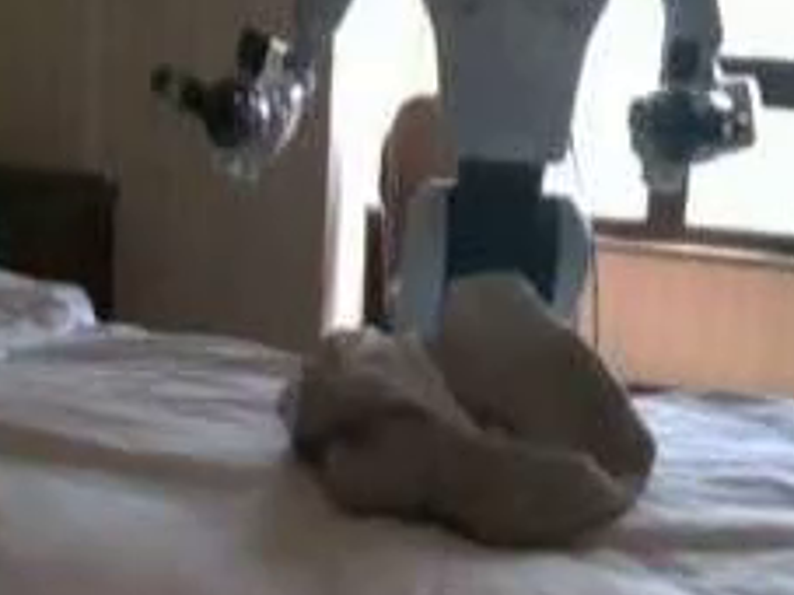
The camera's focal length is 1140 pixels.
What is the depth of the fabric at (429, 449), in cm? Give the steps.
Physical size ≈ 28.5 cm
Endpoints: (333, 498), (602, 363)
Size in pixels = √((602 - 333)² + (498 - 363)²) = 301 px
Depth = focal length × physical size / size in pixels = 1140 × 28.5 / 301 = 107.9 cm
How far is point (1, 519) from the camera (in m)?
0.90
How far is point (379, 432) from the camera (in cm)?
103.9
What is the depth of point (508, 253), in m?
1.69
